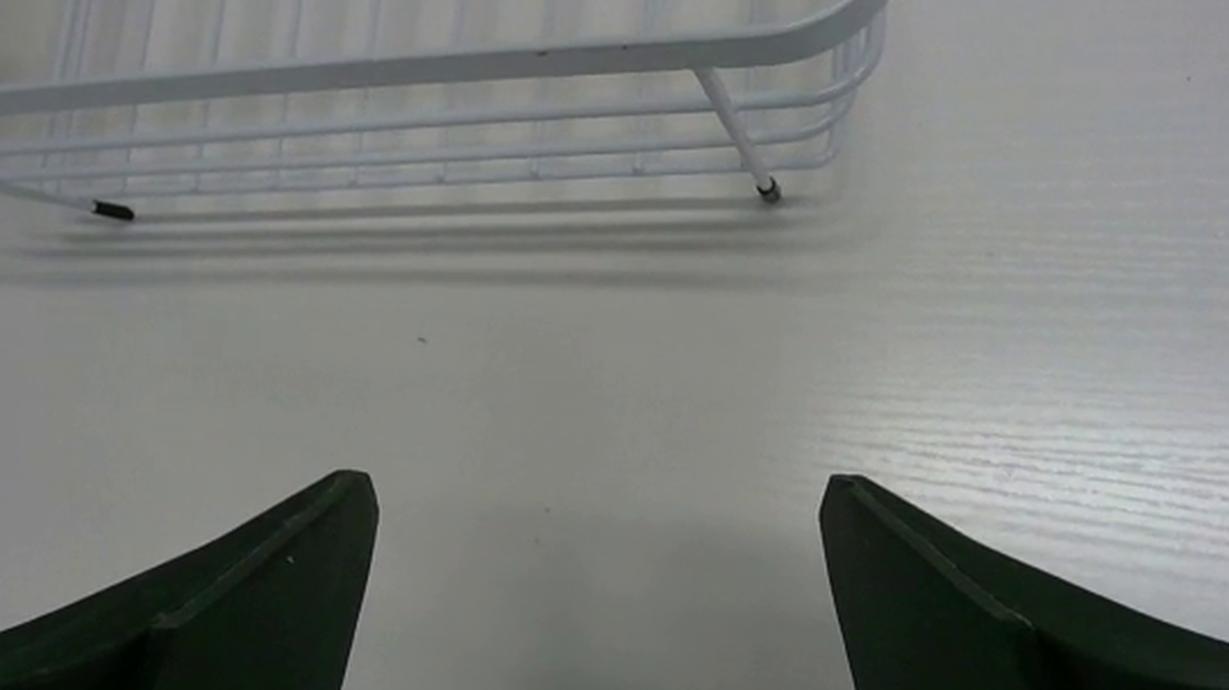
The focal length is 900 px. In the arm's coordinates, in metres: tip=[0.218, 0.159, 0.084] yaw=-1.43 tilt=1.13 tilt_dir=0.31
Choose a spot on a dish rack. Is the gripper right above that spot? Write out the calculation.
Dish rack: pixel (251, 5)
Spot straight below the gripper: (716, 533)
Error right in the image: about -0.159 m
Error up in the image: about 0.192 m
Image right, in the arm's axes = (cos(yaw), sin(yaw)) = (cos(-1.43), sin(-1.43)) = (0.140, -0.990)
Image up, in the arm's axes = (-sin(yaw), cos(yaw)) = (0.990, 0.140)
Move = error right * image right + error up * image up = -0.159 * (0.140, -0.990) + 0.192 * (0.990, 0.140) = (0.168, 0.184) m
Goal = tip + move = (0.218, 0.159) + (0.168, 0.184) = (0.386, 0.343) m
Distance to move = sqrt(0.168^2 + 0.184^2) = 0.249 m
Lined up (within 0.02 m)? 0.249 >= 0.02, so no
